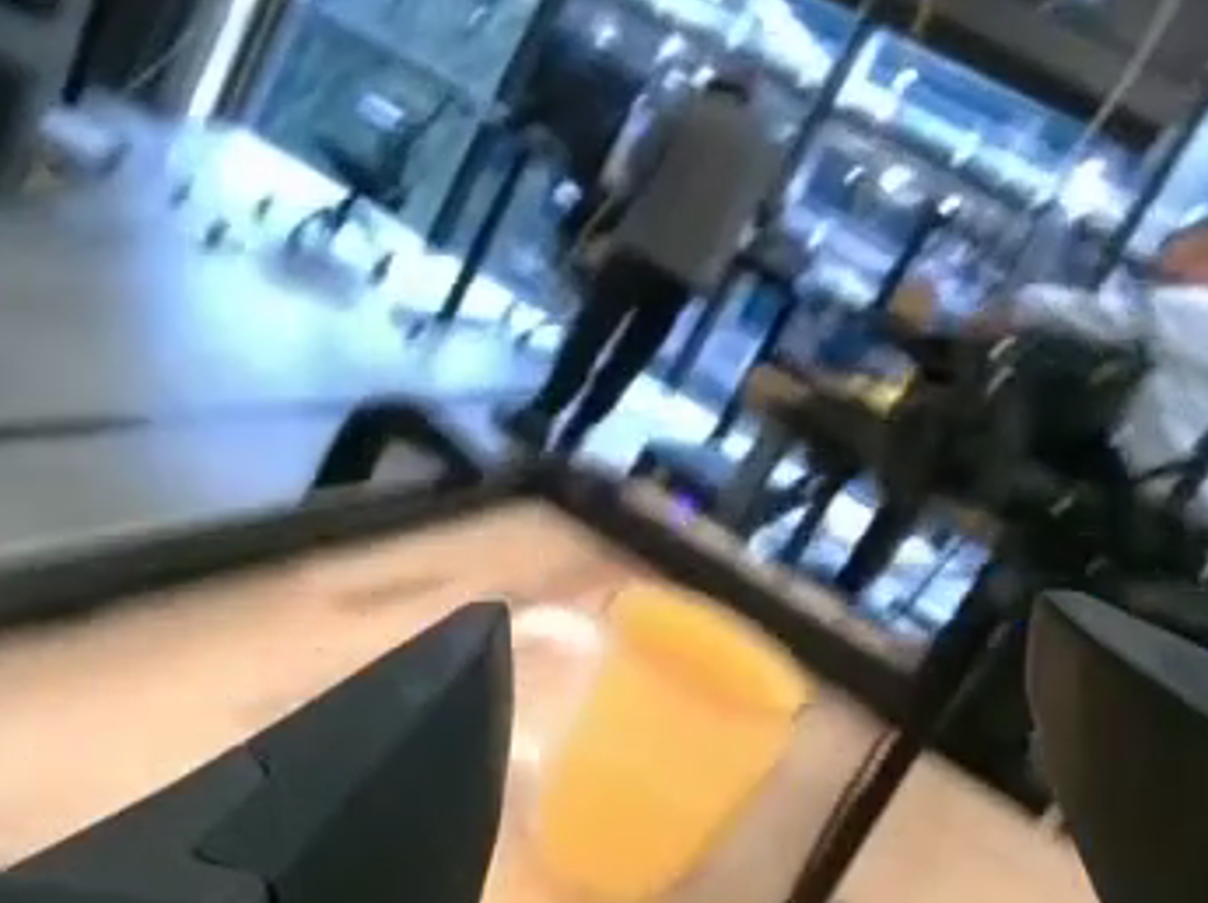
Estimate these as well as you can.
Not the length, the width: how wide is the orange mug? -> 71mm
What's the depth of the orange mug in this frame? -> 405mm
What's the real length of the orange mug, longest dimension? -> 122mm
